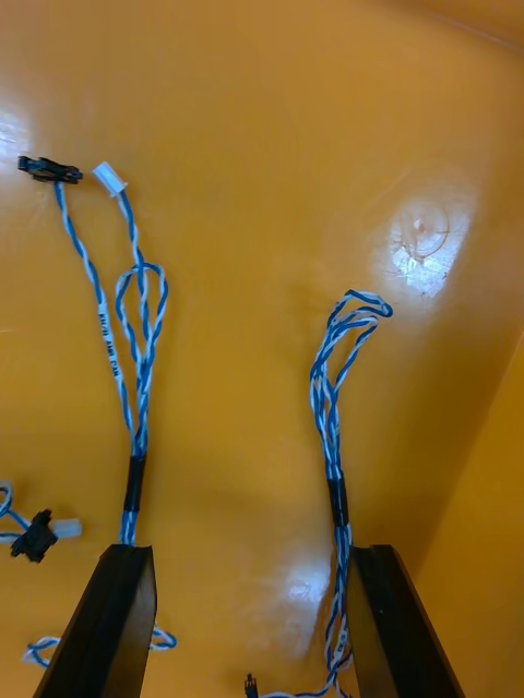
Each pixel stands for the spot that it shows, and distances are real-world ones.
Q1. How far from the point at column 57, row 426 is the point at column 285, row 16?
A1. 0.135 m

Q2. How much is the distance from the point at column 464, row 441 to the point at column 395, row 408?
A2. 0.030 m

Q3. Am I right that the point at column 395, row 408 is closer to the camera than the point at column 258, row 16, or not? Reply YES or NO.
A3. NO

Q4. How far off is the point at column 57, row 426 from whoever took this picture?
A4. 0.133 m

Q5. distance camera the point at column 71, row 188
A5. 0.119 m

